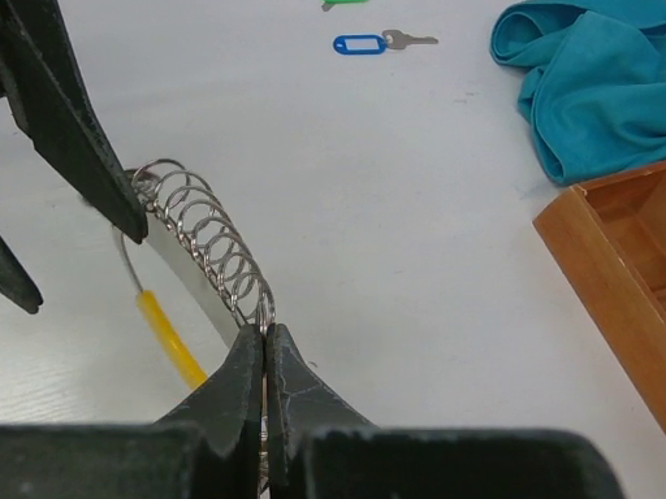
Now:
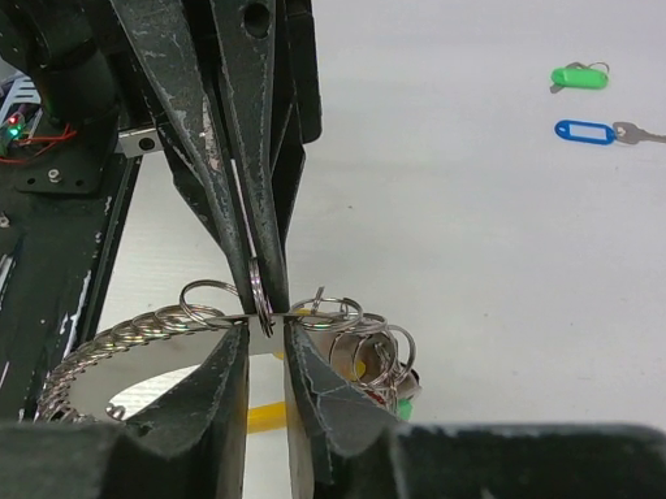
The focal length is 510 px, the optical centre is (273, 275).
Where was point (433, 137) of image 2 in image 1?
[222, 73]
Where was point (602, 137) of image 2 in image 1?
[375, 46]
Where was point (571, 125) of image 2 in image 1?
[347, 40]
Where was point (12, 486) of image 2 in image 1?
on the gripper
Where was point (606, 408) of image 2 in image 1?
[421, 292]
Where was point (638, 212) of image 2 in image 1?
[416, 111]
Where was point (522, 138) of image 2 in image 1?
[305, 60]
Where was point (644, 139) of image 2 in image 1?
[410, 43]
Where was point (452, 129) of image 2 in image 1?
[238, 62]
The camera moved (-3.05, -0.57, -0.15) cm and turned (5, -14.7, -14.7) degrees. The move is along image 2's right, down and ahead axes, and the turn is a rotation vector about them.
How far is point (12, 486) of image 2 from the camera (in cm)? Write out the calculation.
Same point in image 1: it moves with the camera, so can't triangulate
Depth by eye: about 3.1 cm
